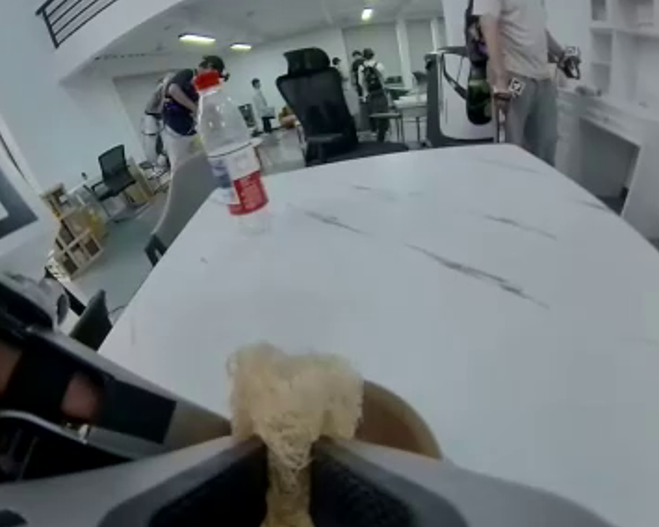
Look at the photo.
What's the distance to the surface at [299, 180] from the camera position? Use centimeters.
About 55.8 cm.
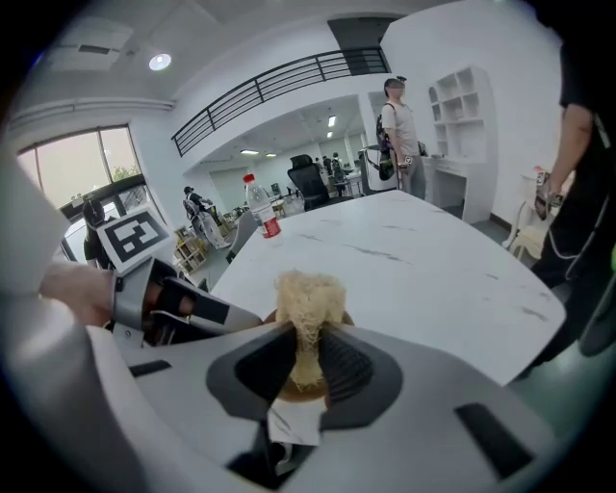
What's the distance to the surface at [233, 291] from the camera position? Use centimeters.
About 31.9 cm.
